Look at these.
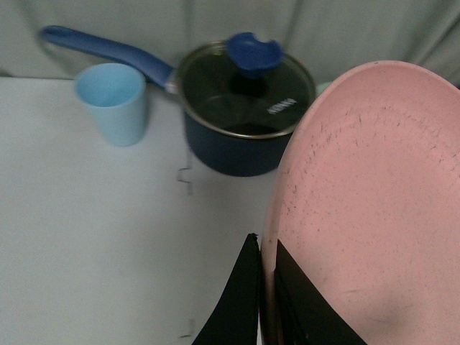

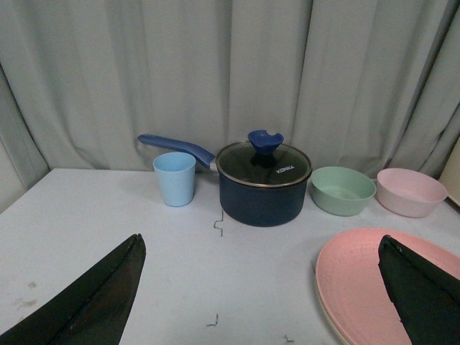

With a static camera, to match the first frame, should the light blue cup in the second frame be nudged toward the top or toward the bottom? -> toward the top
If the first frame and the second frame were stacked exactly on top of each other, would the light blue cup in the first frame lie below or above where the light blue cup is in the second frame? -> above
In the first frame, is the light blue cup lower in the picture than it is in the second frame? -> no
